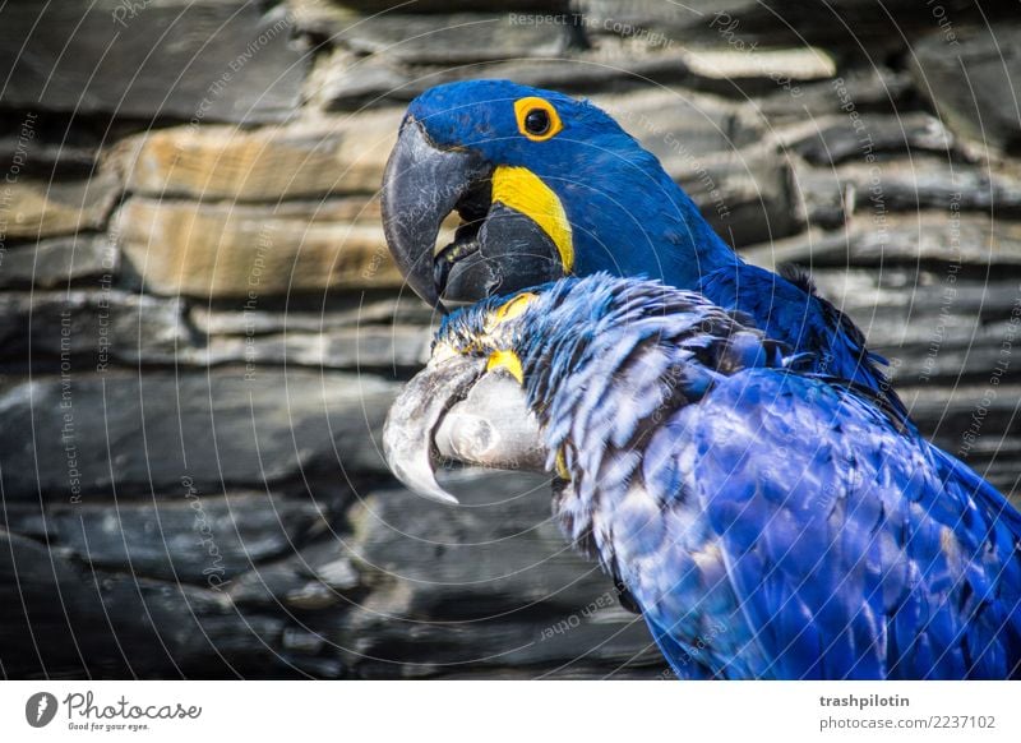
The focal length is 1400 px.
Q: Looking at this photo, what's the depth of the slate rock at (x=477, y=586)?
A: 0.905 meters.
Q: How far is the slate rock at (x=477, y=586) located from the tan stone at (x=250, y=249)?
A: 0.262 meters.
